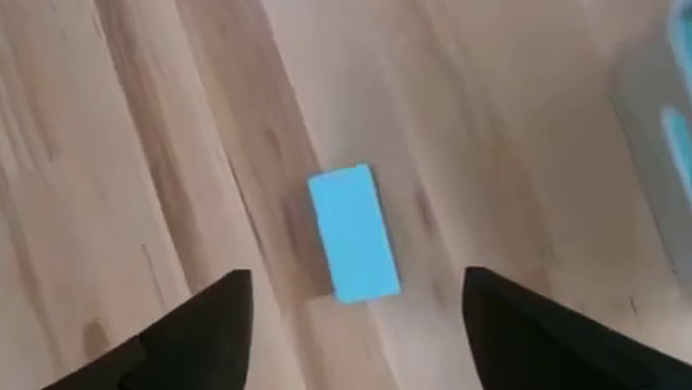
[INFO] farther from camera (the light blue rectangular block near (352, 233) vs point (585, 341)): The light blue rectangular block near (352, 233).
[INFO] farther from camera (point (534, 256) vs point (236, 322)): Point (534, 256).
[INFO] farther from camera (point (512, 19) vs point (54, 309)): Point (54, 309).
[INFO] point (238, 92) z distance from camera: 25.9 cm.
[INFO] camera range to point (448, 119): 24.3 cm.
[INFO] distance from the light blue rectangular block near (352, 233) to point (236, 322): 15.0 cm.
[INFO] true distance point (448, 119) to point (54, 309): 23.7 cm.
